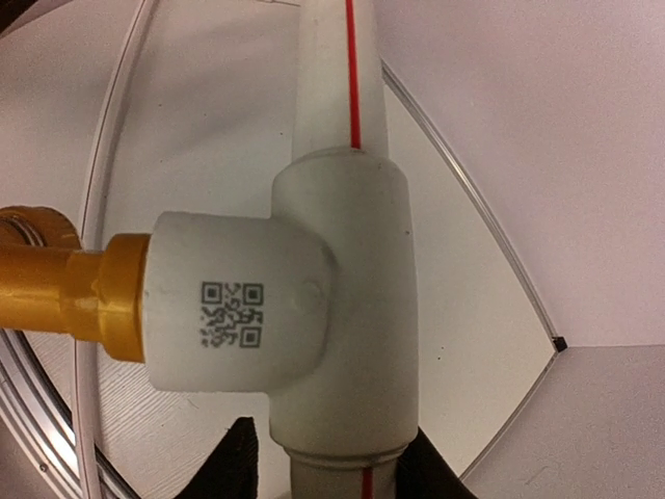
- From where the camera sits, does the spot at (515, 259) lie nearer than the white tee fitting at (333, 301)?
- no
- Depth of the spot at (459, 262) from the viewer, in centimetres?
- 57.5cm
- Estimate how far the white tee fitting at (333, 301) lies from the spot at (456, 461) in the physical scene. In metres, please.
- 0.600m
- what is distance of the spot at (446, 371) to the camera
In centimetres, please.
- 52.8cm
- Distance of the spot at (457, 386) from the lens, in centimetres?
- 53.0cm
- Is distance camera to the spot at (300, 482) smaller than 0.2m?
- yes
